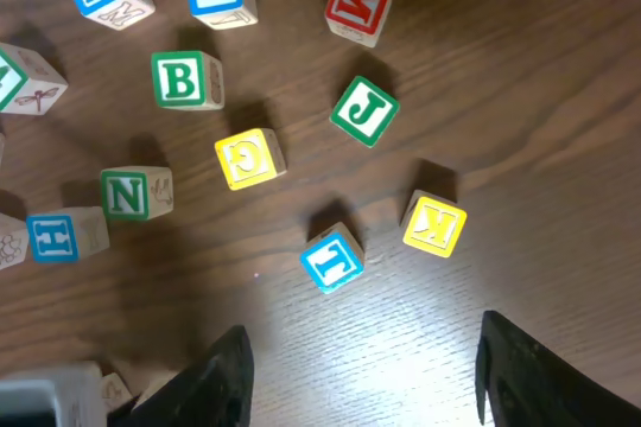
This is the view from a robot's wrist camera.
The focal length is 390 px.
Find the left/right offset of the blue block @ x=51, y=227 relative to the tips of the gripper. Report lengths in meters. left 0.190m
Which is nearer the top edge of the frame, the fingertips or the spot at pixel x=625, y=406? the fingertips
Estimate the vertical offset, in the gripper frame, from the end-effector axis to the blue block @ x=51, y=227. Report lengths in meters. down 0.036m
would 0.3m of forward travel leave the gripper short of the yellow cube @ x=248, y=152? no
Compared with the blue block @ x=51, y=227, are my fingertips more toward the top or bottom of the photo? bottom
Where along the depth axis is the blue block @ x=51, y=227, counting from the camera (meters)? 0.237m
